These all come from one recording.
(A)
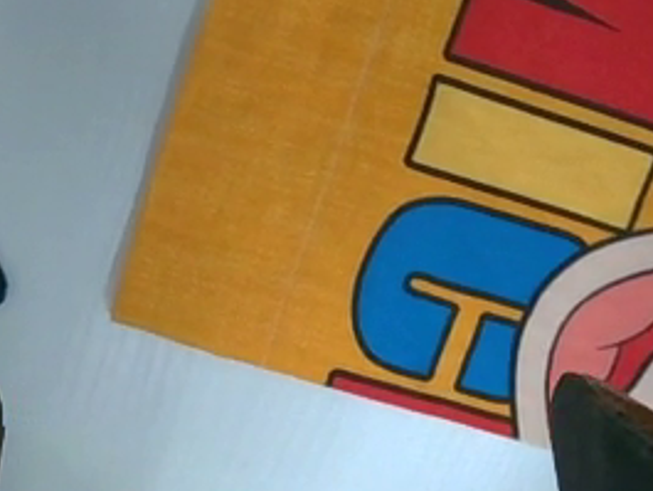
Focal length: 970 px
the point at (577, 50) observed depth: 27.7 cm
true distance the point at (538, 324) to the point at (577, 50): 8.3 cm
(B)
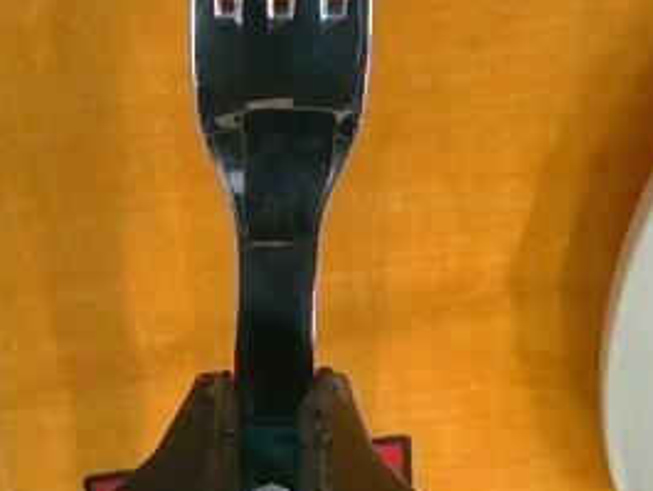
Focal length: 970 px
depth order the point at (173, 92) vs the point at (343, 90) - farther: the point at (173, 92)
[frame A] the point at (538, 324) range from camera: 30.3 cm
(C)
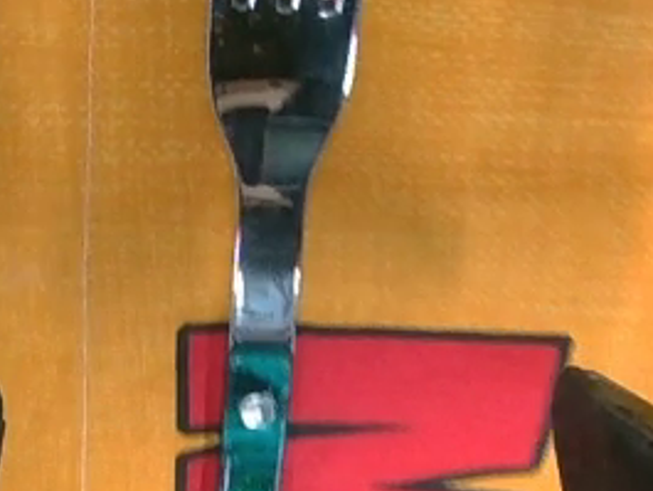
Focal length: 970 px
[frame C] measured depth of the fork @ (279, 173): 16.2 cm
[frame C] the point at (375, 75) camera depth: 16.0 cm
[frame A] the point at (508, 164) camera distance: 28.5 cm
